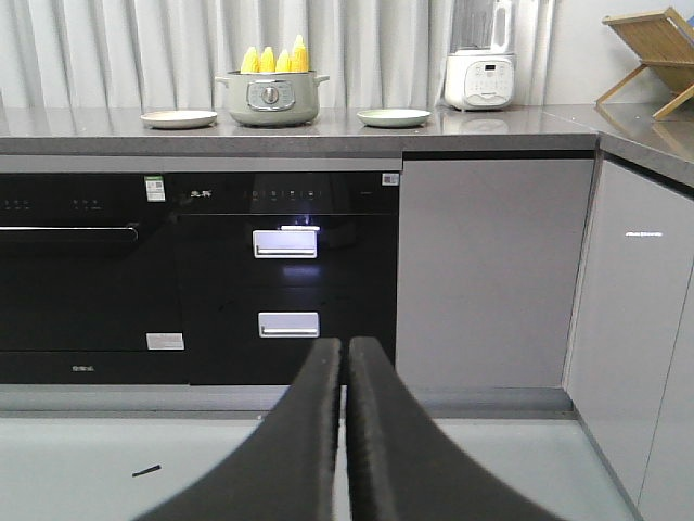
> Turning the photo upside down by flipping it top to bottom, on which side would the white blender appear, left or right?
Right.
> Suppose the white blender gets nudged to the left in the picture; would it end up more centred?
Yes.
